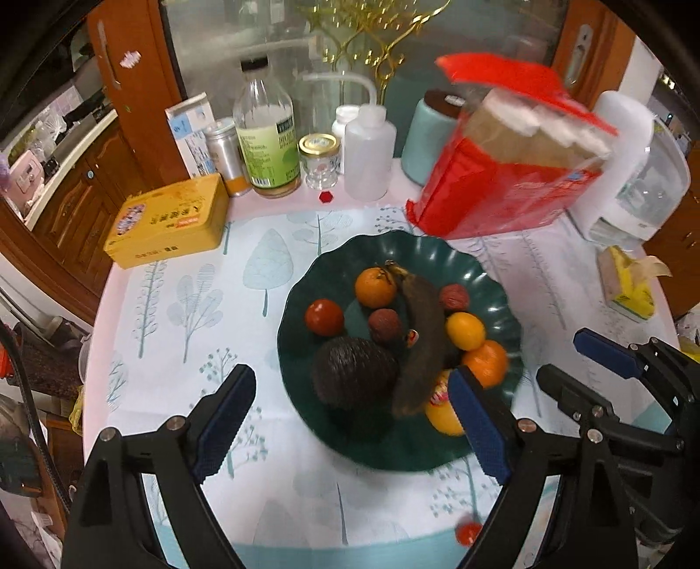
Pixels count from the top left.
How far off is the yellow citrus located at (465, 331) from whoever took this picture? 0.212 metres, roughly.
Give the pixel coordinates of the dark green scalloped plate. (495, 285)
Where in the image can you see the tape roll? The camera can't see the tape roll from here.
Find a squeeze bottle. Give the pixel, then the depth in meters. (370, 153), 0.280 metres
